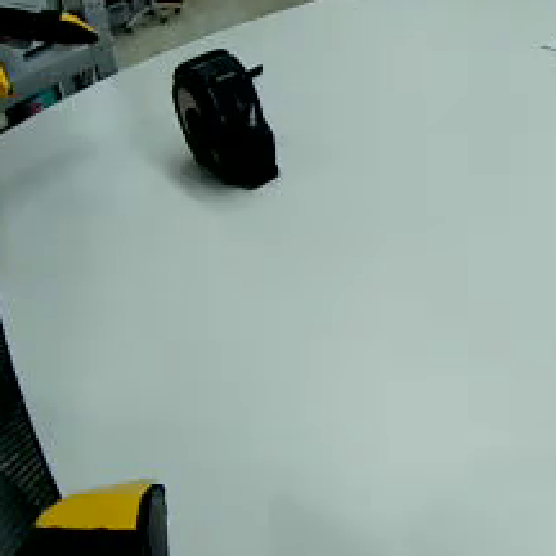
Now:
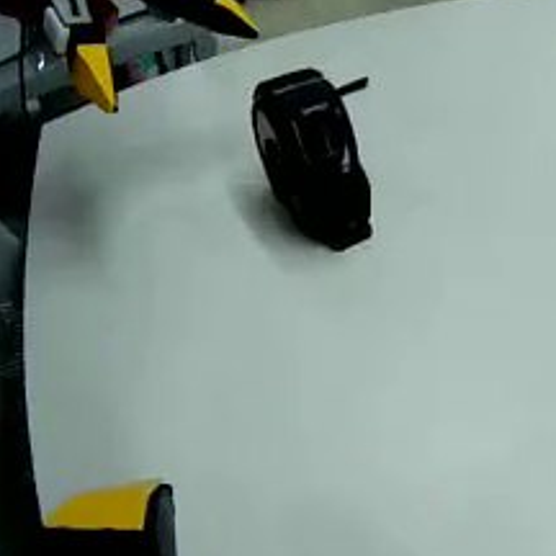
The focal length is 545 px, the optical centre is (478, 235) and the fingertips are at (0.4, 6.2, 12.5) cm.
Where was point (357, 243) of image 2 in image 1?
[268, 181]
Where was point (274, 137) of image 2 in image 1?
[194, 105]
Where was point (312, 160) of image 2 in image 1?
[227, 119]
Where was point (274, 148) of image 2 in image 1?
[194, 114]
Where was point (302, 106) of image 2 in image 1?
[216, 75]
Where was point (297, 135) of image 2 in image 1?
[213, 100]
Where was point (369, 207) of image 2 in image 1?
[274, 152]
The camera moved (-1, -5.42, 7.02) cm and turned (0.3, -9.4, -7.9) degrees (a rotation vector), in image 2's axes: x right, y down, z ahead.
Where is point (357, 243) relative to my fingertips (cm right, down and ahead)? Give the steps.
Match in image 1: (268, 181)
Lens distortion: large, but it mostly cancels out here
Without the rotation = (268, 181) rotated by (-0.3, 9.4, 7.9) degrees = (374, 165)
Parallax in y = 165 - 243 = -78 px
Pixels from centre = 165 - 235 = -70 px
Depth = (focal length * move down - pixels from centre * move ahead) / parallax = (545 * (-5.42) - (-70) * 7.02) / (-78) = (-2953.9 - (-491.4)) / (-78) = -2462.5 / (-78) = 31.6 cm
Right of the camera = (x - centre x) * depth / focal length = (357 - 478) * 31.6 / 545 = -7.0 cm
Down from the camera = (y - centre y) * depth / focal length = (243 - 235) * 31.6 / 545 = 0.5 cm
From the fingertips = (right, down, depth) - fingertips = (-7.0, 0.5, 31.6) - (0.4, 6.2, 12.5) = (-7.4, -5.7, 19.1) cm
If I closed now, would that point be between the fingertips? no
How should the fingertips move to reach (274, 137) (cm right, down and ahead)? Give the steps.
Match in image 1: (194, 105)
Lens distortion: too large to triangulate
Estimated depth ≈ 29.0 cm
Right of the camera ≈ -11.6 cm
Down from the camera ≈ -5.5 cm
From the fingertips = (right, down, depth) - fingertips = (-11.6, -5.5, 29.0) - (0.4, 6.2, 12.5) = (-12.0, -11.7, 16.5) cm
If I closed now, would that point be between the fingertips? no
